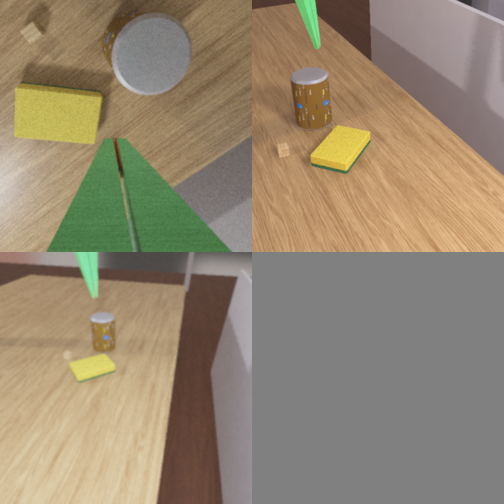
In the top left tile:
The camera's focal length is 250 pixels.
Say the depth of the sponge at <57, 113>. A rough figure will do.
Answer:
Looks like 32cm.
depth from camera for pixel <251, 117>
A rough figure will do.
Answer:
About 40cm.
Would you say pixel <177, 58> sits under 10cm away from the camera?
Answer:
No
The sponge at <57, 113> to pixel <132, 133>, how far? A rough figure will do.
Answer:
They're about 12cm apart.
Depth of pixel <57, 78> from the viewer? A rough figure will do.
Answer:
Around 32cm.
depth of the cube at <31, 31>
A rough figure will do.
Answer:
It's roughly 27cm from the lens.
